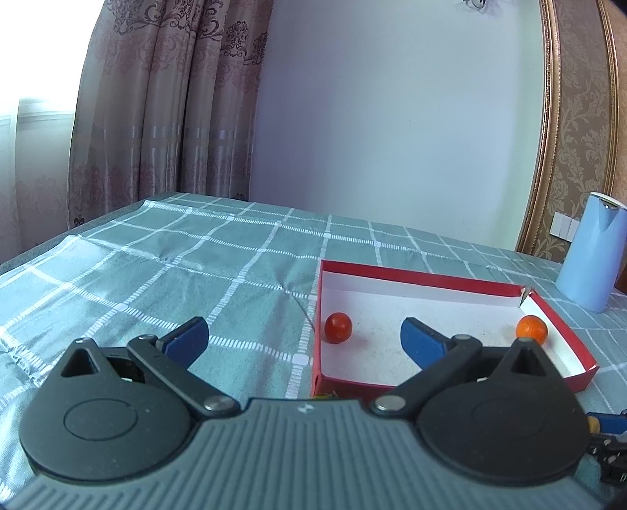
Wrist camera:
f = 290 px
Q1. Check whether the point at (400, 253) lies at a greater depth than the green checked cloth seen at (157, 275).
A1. Yes.

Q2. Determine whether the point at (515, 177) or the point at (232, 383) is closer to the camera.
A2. The point at (232, 383).

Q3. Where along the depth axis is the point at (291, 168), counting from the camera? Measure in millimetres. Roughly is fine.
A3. About 1267 mm.

